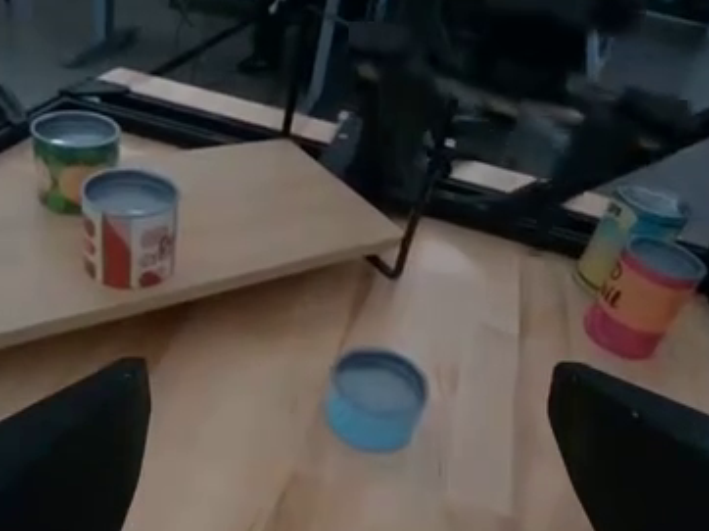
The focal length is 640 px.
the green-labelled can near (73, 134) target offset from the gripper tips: Left: 7.2 inches, then up: 0.1 inches, then forward: 15.0 inches
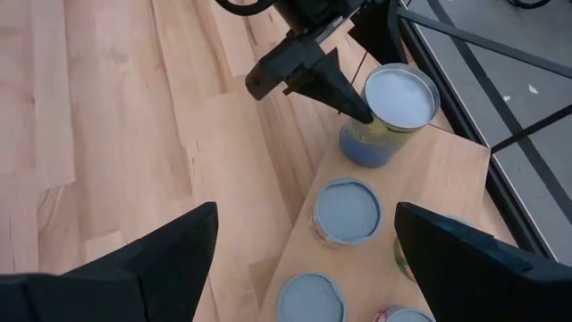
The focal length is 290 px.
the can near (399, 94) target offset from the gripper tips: Right: 3.8 inches, then up: 0.8 inches, then forward: 7.0 inches
